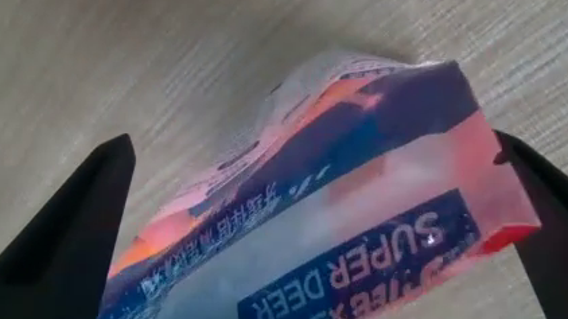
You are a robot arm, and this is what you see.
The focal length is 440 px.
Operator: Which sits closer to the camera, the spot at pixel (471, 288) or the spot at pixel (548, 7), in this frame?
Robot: the spot at pixel (548, 7)
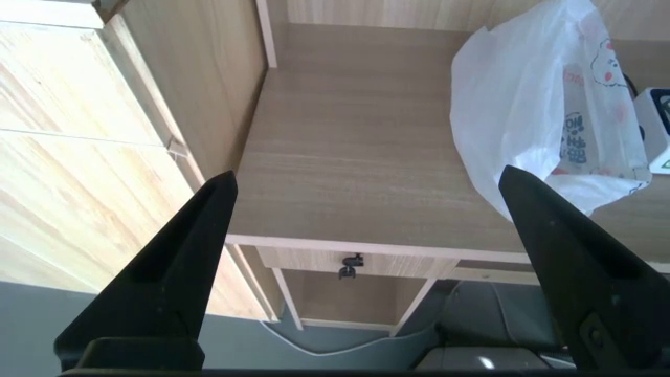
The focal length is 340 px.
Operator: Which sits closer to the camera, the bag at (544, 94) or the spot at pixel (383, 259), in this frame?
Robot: the bag at (544, 94)
